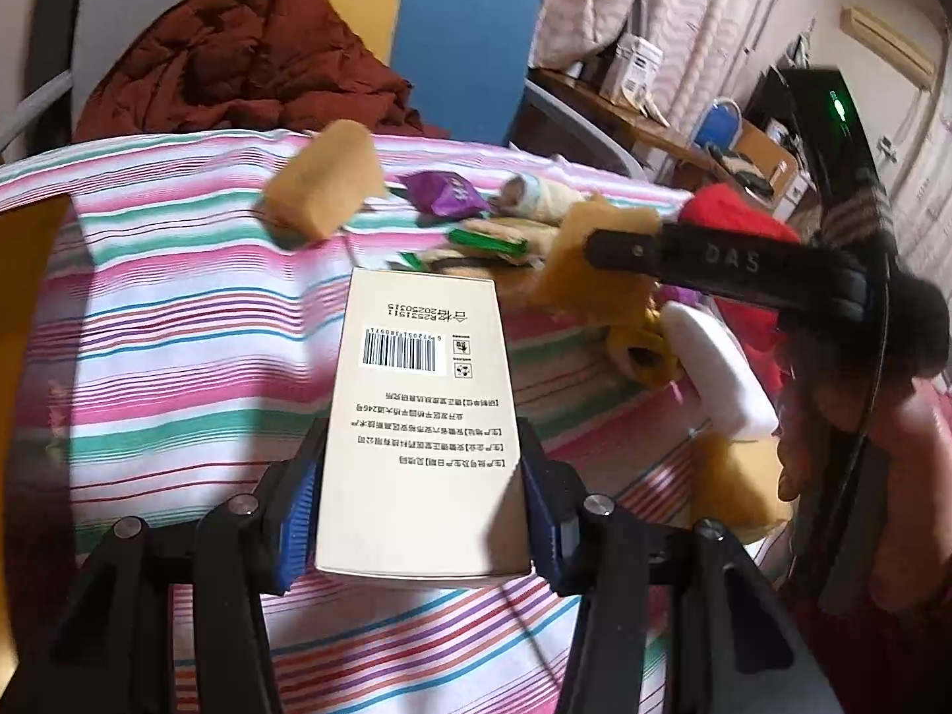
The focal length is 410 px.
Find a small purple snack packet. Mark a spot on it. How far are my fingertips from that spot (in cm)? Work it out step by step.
Where the fingertips would meet: at (418, 423), depth ≈ 13.1 cm
Small purple snack packet: at (436, 192), depth ≈ 29.3 cm
Forward = object depth - fingertip depth = 29.3 - 13.1 = 16.2 cm
Right of the fingertips ≈ 1.3 cm
Down from the fingertips ≈ -12.9 cm
Straight-line distance = √(forward² + right² + down²) = √(16.2² + 1.3² + (-12.9)²) = 20.7 cm
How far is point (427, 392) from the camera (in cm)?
10.9
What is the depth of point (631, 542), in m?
0.06
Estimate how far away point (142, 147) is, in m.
0.30
